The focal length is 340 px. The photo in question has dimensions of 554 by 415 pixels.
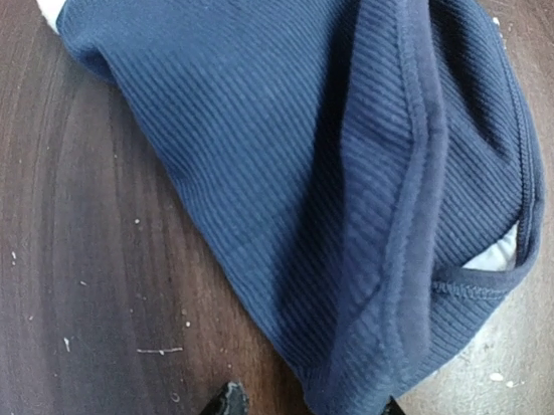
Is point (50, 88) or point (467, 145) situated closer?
point (467, 145)

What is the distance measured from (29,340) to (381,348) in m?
0.14

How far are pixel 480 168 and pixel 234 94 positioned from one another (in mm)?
79

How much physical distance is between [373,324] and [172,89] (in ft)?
0.29

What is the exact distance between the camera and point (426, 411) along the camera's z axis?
90 mm

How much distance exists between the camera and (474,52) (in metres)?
0.10

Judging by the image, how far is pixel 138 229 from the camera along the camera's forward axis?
112 millimetres

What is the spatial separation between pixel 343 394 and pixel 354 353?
12 millimetres

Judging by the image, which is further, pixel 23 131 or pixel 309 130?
pixel 23 131

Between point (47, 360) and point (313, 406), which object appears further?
point (47, 360)

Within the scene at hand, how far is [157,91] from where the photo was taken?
0.10m

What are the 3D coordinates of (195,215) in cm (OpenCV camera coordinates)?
(-2.5, 0.2, 10.2)

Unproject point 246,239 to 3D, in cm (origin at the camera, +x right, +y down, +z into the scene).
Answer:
(-0.9, 0.9, 9.9)

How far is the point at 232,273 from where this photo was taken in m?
0.10

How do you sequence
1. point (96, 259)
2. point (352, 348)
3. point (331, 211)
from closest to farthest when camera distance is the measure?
point (352, 348) → point (331, 211) → point (96, 259)

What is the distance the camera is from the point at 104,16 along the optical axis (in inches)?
4.19

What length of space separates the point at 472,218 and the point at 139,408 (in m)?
0.13

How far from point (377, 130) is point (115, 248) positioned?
9.6 cm

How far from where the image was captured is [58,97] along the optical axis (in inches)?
5.03

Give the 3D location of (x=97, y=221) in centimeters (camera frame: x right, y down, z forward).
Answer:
(-6.8, 0.5, 11.5)

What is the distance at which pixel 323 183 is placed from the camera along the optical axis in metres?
0.09

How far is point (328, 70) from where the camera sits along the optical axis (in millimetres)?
96

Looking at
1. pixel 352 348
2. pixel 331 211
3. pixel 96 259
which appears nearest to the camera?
pixel 352 348
